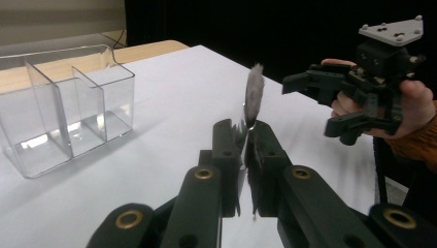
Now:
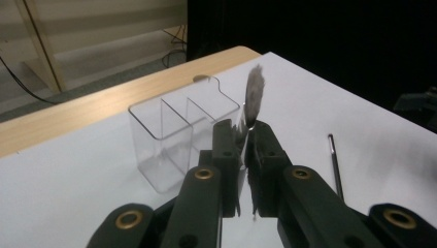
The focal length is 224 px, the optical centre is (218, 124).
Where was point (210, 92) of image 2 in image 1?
[104, 62]
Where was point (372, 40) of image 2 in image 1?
[298, 42]
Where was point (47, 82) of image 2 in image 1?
out of view
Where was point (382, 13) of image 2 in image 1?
[304, 17]
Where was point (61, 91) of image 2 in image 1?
out of view
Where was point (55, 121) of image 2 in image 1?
out of view
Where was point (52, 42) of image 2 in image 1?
out of view
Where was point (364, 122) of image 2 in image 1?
[283, 105]
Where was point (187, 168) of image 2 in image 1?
[68, 147]
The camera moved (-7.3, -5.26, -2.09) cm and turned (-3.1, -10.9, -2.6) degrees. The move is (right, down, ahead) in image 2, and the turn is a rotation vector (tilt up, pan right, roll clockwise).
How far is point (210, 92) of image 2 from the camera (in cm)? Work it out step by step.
Same point in image 1: (104, 62)
Lens distortion: small
With the camera's turn undone = (104, 62) rotated by (3.1, 10.9, 2.6) degrees = (155, 50)
Parallax in x = 155 - 210 = -55 px
Pixels from centre = 155 - 218 = -63 px
Depth = (focal length × move right - pixels from centre × move ahead) / parallax = (224 × (-7.3) - (-63) × (-2.09)) / (-55) = (-1635.2 - 131.67) / (-55) = -1766.87 / (-55) = 32.1 cm
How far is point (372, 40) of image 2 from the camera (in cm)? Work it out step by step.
Same point in image 1: (298, 42)
Lens distortion: small
With the camera's turn undone = (298, 42) rotated by (3.1, 10.9, 2.6) degrees = (357, 24)
Parallax in y = 24 - 40 = -16 px
Pixels from centre = 24 - 124 = -100 px
Depth = (focal length × move down - pixels from centre × move ahead) / parallax = (224 × (-5.26) - (-100) × (-2.09)) / (-16) = (-1178.24 - 209) / (-16) = -1387.24 / (-16) = 86.7 cm
